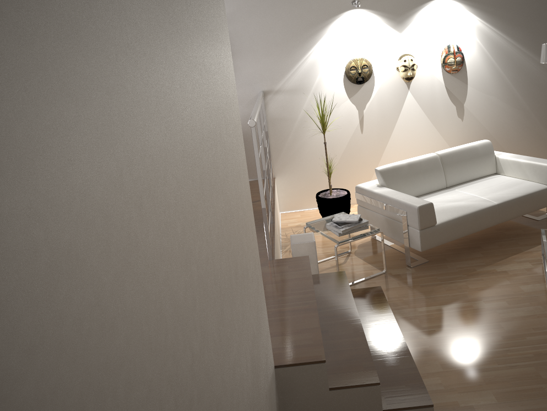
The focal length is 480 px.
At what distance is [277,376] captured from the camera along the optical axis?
8.24 ft

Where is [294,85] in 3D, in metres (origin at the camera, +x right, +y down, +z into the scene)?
(0.25, -1.38, 5.47)

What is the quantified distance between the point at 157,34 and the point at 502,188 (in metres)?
4.48

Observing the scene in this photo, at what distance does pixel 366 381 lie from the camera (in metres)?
2.54

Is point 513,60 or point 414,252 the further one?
point 513,60

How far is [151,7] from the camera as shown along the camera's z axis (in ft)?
2.46

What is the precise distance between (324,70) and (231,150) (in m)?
4.08

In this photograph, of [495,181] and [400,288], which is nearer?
[400,288]

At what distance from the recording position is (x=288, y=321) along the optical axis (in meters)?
2.84

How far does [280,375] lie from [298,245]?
1.40 metres

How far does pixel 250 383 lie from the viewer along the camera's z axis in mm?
1533

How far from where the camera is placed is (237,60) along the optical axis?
17.7 feet

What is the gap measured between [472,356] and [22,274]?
10.4 feet

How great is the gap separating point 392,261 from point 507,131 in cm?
251

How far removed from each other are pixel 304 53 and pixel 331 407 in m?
3.89

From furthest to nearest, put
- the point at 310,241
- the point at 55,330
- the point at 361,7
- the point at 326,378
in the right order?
the point at 361,7 → the point at 310,241 → the point at 326,378 → the point at 55,330

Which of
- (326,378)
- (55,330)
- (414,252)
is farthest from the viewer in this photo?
(414,252)

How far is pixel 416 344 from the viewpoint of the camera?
326 cm

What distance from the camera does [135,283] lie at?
0.58 metres

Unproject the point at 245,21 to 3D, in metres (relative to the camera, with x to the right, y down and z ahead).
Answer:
(-0.32, -2.08, 5.24)

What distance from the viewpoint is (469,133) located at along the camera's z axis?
564cm

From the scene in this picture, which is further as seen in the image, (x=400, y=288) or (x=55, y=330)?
(x=400, y=288)

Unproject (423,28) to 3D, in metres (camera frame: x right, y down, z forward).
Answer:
(1.71, -1.99, 5.26)
